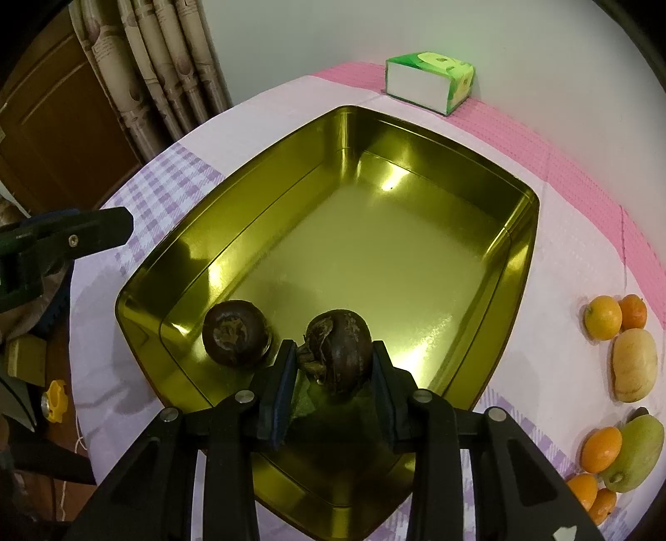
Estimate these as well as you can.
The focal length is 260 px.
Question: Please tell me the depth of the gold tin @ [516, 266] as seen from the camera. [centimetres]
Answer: 12.1 cm

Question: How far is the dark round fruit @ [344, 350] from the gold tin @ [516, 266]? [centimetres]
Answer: 11.1 cm

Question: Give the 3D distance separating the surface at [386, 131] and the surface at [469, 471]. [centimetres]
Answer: 24.6 cm

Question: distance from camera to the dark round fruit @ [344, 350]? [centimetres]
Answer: 9.8 cm

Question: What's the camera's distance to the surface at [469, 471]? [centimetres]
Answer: 10.2 cm

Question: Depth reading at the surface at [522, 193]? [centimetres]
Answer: 13.5 cm

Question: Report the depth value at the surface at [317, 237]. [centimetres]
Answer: 17.5 cm

